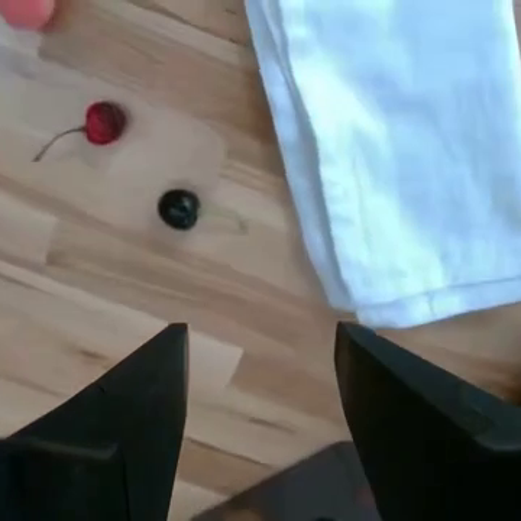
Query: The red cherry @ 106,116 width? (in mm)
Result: To fit around the red cherry @ 106,116, the fingers should spread 22mm.
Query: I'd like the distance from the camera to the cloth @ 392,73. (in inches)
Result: The cloth @ 392,73 sits 9.3in from the camera.
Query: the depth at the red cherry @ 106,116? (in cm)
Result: In camera coordinates, the red cherry @ 106,116 has a depth of 25.8cm.
